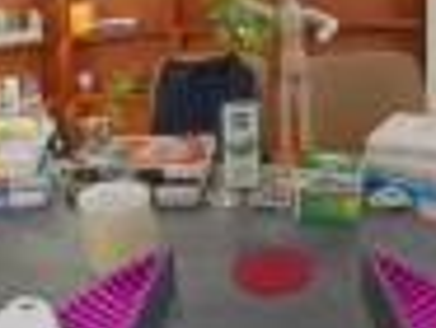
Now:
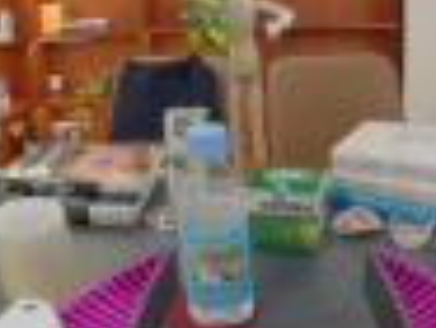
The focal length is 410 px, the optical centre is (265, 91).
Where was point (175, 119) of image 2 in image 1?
[232, 112]
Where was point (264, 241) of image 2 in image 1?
[313, 214]
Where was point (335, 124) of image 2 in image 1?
[363, 115]
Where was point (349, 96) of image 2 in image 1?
[376, 91]
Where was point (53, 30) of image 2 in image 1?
[83, 29]
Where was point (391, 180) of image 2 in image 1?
[418, 163]
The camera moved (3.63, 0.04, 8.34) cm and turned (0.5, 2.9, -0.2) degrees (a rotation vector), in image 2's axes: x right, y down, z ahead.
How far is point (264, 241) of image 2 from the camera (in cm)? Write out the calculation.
In image 1: (313, 214)
Lens distortion: too large to triangulate
Depth by eye ≈ 43.5 cm
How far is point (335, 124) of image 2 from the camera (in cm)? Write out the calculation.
In image 1: (363, 115)
Lens distortion: small
Corrected for the turn = (363, 115) rotated by (-0.5, -2.9, 0.2) degrees = (341, 119)
Disparity in x = 341 - 335 = 6 px, too small to triangulate
Depth by eye ≈ 112.6 cm
